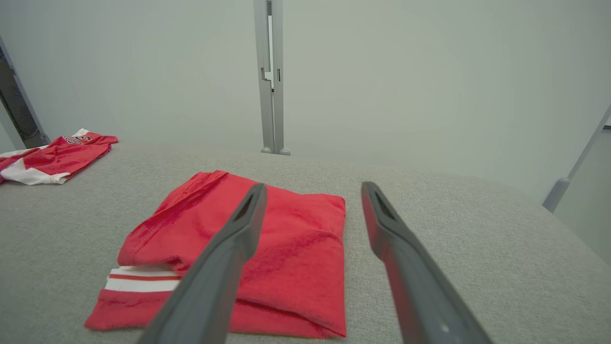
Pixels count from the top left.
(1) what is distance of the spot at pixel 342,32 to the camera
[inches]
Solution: around 25.3 inches
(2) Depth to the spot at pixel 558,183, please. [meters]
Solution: around 0.735 meters
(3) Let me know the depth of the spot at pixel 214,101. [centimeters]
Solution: around 79.7 centimeters
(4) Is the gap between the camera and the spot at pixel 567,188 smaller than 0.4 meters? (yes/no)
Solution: no
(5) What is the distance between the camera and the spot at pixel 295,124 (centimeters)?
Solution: around 79.2 centimeters
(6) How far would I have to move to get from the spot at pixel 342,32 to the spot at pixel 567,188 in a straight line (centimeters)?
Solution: around 86.6 centimeters
